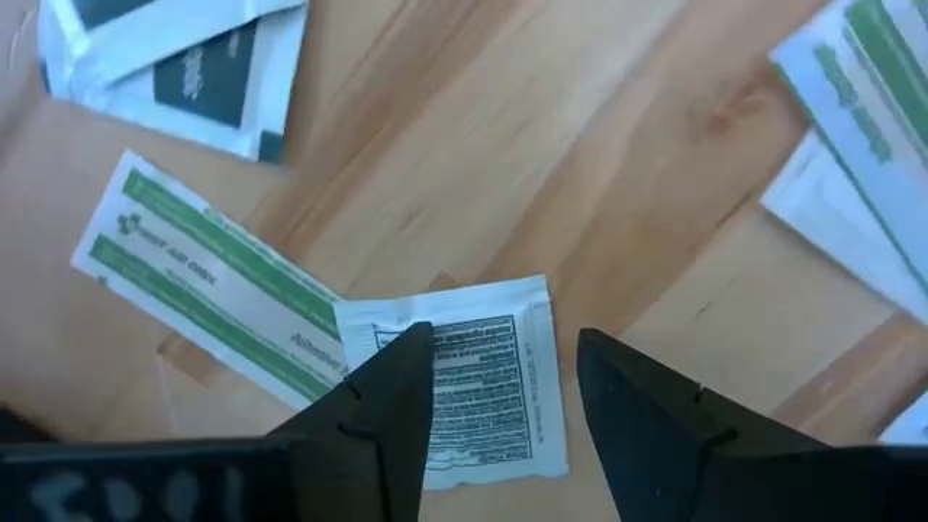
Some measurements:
<question>When passing the green-striped strip @ <218, 283> over to the square printed packet @ <486, 392>, does the object travel leftward in the photo?</question>
<answer>no</answer>
<question>Which direction, left or right, is a sideways-moving arm going if it passes over the green-striped strip @ <218, 283> before the square printed packet @ <486, 392>?</question>
<answer>right</answer>
